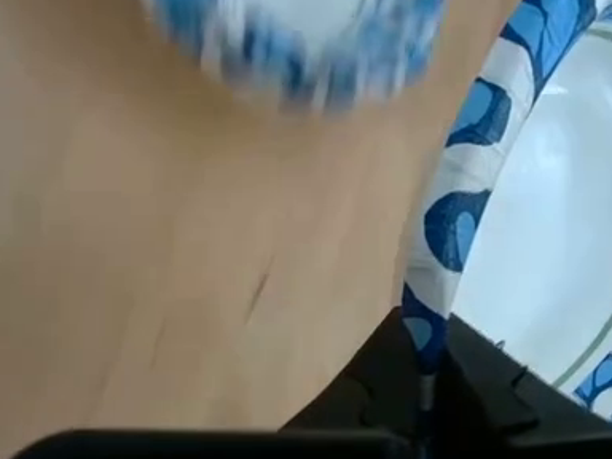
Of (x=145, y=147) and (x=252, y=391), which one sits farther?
(x=252, y=391)

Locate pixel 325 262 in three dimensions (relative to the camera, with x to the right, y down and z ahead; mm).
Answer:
(11, 17, 266)

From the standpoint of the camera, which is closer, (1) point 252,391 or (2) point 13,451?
(2) point 13,451

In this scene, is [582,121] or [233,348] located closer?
[582,121]

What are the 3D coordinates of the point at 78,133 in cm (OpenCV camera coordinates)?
(-7.8, -3.3, 18.7)

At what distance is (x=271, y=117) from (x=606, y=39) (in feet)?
0.48

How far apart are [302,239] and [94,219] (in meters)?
0.10

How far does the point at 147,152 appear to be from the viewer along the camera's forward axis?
0.666 ft

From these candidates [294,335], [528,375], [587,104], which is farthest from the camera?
[294,335]

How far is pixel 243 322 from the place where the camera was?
0.23m

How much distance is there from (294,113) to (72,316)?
135mm

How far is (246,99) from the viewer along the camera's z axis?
9.30 inches

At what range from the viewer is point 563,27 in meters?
0.09

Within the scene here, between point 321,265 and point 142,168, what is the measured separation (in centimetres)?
10.2

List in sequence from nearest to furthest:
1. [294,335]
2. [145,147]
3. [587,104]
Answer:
1. [587,104]
2. [145,147]
3. [294,335]

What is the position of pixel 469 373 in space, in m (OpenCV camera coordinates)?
(0.023, 0.020, 0.069)

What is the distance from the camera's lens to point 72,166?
185mm

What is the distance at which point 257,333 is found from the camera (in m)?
0.23

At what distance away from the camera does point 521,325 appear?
164 mm

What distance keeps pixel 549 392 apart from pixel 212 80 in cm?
19.5

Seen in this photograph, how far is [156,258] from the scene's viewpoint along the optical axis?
0.668 feet

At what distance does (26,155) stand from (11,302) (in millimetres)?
47

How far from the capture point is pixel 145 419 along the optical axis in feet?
0.65
